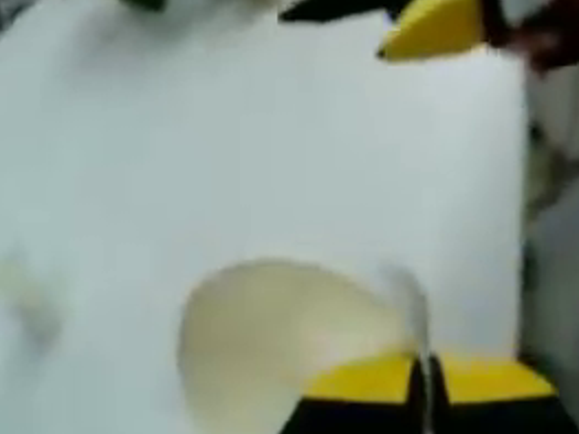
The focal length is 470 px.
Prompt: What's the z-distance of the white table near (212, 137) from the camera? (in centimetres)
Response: ~57.7 centimeters.

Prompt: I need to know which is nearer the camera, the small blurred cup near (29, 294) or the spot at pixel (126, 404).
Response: The spot at pixel (126, 404).

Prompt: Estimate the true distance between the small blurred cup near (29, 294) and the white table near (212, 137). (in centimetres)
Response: ~30.5 centimeters.

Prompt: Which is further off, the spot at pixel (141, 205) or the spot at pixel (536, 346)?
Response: The spot at pixel (141, 205).

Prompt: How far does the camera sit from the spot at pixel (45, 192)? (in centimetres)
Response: ~59.0 centimeters.

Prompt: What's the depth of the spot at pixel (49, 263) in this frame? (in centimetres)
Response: ~51.7 centimeters.

